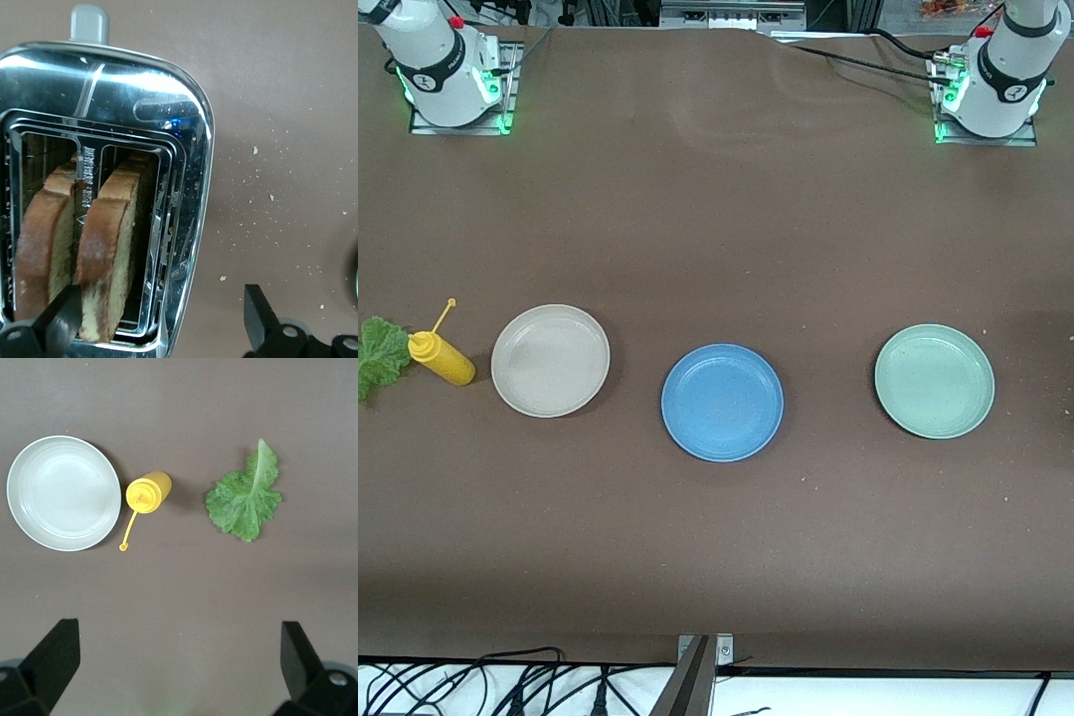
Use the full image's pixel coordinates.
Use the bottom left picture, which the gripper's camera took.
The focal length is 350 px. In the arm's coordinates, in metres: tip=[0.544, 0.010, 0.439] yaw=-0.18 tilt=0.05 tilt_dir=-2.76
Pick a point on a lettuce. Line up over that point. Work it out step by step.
Lettuce: pixel (246, 496)
Going straight down, the gripper lands at: (208, 501)
Gap right in the image ≈ 0.062 m
Gap up in the image ≈ 0.010 m
Image right, in the arm's axes = (cos(yaw), sin(yaw)) = (cos(-0.18), sin(-0.18)) = (0.984, -0.179)
Image up, in the arm's axes = (-sin(yaw), cos(yaw)) = (0.179, 0.984)
Move = gap right × image right + gap up × image up = 0.062 × (0.984, -0.179) + 0.010 × (0.179, 0.984) = (0.063, -0.001) m
Target = tip + move = (0.544, 0.010) + (0.063, -0.001) = (0.607, 0.009) m
Distance to move = √(0.063² + (-0.001)²) = 0.063 m
Lined up already (within 0.02 m)? 0.063 ≥ 0.02, so no
